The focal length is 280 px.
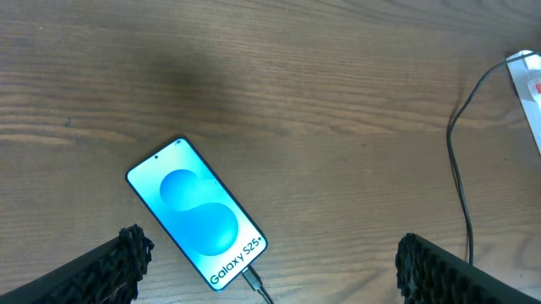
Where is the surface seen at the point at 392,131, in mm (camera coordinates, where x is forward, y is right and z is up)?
(403, 176, 31)

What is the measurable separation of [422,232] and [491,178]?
0.568 feet

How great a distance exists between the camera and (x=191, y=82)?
33.4 cm

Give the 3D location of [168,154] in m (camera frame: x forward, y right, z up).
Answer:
(0.296, -0.113, -0.002)

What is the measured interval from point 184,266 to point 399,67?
421 millimetres

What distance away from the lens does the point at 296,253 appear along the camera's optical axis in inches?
12.51

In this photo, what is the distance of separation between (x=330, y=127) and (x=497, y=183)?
301 millimetres

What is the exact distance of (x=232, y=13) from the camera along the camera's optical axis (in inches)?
14.82

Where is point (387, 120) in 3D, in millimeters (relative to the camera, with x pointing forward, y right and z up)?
(406, 170, 47)

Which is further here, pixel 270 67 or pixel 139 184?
pixel 270 67

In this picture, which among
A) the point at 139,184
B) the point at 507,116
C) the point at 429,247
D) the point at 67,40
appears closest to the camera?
the point at 429,247

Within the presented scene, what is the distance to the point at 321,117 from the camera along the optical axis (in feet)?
1.23

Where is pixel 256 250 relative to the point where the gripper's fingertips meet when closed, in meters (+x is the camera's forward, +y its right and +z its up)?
(0.203, -0.017, -0.073)

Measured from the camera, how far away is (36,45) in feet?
0.97

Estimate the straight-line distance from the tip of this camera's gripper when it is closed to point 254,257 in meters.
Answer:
0.22

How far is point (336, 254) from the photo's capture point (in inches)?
13.04

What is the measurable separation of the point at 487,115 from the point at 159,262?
0.55 m

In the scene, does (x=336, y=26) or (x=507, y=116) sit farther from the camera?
(x=507, y=116)

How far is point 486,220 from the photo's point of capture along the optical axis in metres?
0.41

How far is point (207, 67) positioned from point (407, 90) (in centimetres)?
30.9

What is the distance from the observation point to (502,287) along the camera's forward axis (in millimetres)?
62

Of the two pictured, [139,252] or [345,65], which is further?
[345,65]

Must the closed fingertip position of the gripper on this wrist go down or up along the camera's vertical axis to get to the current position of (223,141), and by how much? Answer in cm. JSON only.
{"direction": "up", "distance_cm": 4.7}

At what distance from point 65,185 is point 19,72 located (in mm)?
131

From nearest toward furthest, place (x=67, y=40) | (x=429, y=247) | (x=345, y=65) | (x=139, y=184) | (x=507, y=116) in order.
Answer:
(x=429, y=247) → (x=139, y=184) → (x=67, y=40) → (x=345, y=65) → (x=507, y=116)

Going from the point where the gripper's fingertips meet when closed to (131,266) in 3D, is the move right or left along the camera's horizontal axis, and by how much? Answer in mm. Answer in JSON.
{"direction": "left", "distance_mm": 47}

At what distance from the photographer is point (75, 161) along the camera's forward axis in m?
0.28
